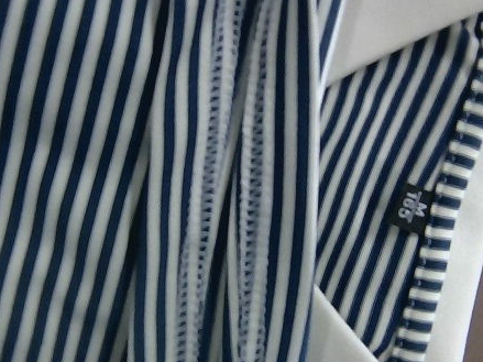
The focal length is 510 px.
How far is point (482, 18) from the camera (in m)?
0.155
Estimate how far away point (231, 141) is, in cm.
13.3
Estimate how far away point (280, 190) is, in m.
0.129
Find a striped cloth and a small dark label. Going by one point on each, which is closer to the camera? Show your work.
Striped cloth: pixel (124, 167), depth ≈ 13.1 cm
Small dark label: pixel (410, 211), depth ≈ 15.6 cm
Depths: 13.1 < 15.6
Closer: striped cloth
